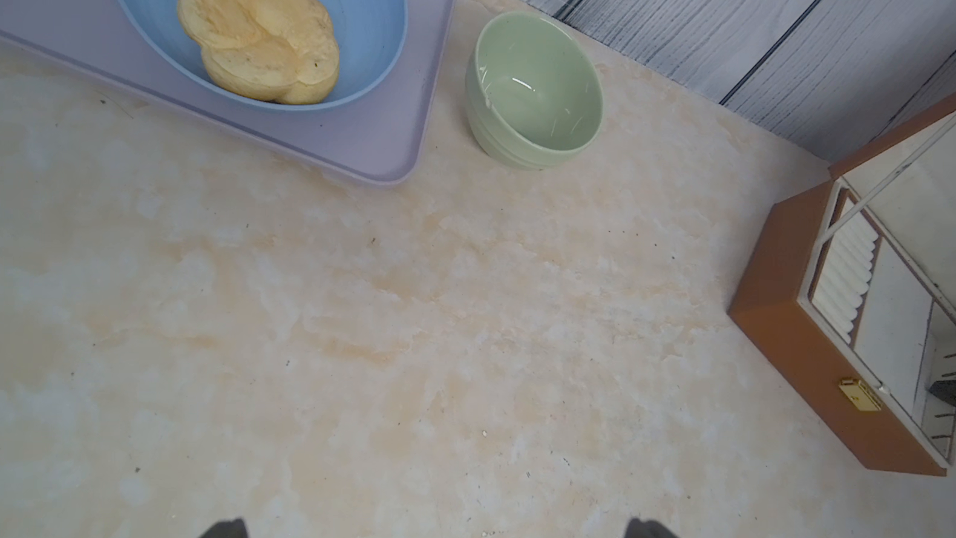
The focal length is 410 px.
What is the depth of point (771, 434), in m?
0.392
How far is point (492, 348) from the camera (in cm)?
31.4
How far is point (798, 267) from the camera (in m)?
0.381
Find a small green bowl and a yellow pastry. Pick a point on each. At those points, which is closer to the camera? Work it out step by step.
Small green bowl: pixel (533, 82), depth ≈ 34.6 cm
Yellow pastry: pixel (259, 25), depth ≈ 26.7 cm
Compare the depths: 26.7 < 34.6
Closer: yellow pastry
